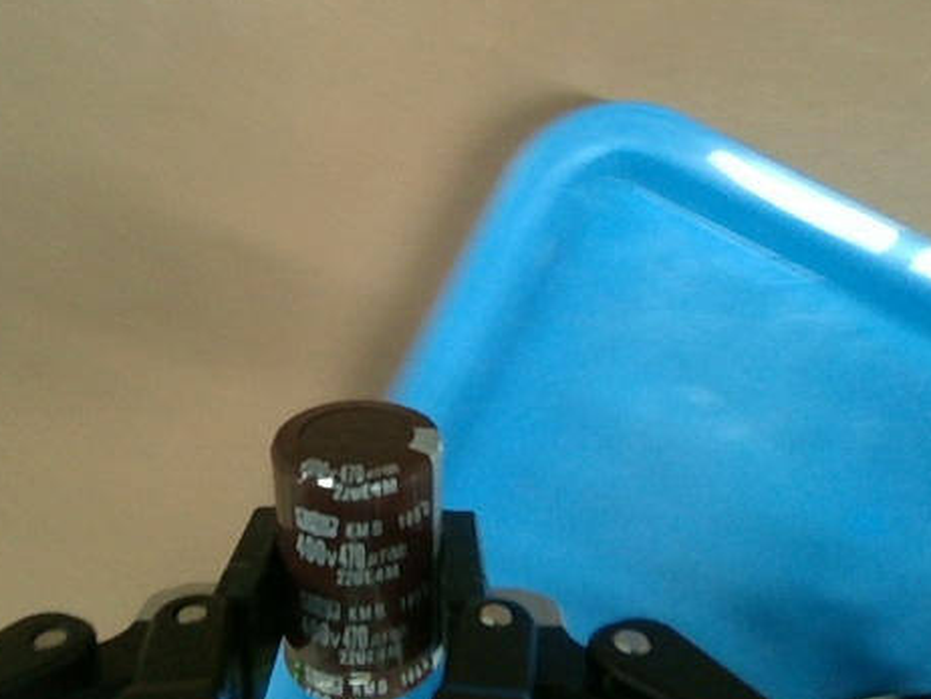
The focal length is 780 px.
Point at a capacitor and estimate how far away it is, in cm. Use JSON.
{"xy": [357, 561], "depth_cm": 12.7}
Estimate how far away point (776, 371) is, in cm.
26.4
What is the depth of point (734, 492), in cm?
27.4
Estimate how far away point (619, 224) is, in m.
0.258
